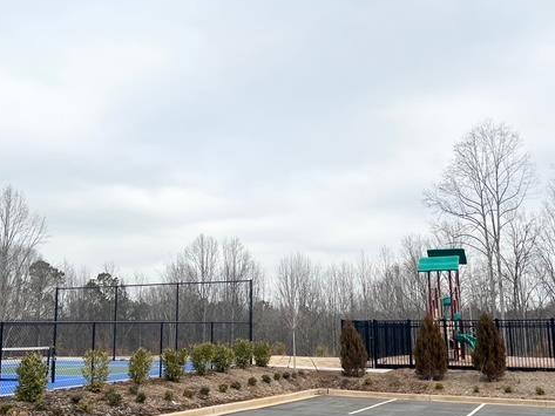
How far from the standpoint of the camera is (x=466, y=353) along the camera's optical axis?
24.9 metres

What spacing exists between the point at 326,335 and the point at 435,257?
16.5m

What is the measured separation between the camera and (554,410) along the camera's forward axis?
1472cm

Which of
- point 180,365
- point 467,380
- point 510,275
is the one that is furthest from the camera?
point 510,275

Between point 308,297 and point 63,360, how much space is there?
63.7 feet

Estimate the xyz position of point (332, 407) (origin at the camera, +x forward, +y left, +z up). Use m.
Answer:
(14.80, -1.36, -4.93)

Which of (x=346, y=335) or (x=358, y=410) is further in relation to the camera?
(x=346, y=335)

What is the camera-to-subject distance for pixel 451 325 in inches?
828

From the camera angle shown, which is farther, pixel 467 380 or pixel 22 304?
pixel 22 304

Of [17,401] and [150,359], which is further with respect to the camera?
[150,359]

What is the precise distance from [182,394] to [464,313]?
28361 millimetres

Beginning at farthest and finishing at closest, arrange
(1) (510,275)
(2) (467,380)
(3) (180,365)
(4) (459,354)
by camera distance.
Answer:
1. (1) (510,275)
2. (4) (459,354)
3. (2) (467,380)
4. (3) (180,365)

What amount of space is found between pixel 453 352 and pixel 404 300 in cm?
1924

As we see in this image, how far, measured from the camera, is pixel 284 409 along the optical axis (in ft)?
46.6

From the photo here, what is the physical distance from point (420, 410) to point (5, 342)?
24.2m

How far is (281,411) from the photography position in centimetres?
1372

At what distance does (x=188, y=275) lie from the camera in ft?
144

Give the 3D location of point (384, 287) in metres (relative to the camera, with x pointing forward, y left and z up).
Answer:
(42.68, -7.59, -5.69)

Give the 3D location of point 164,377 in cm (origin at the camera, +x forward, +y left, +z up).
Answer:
(1490, 284, -429)

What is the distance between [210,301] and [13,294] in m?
12.9

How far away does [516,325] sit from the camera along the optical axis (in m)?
19.6

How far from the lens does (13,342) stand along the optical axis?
105 feet

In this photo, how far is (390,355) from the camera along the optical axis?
71.2 feet
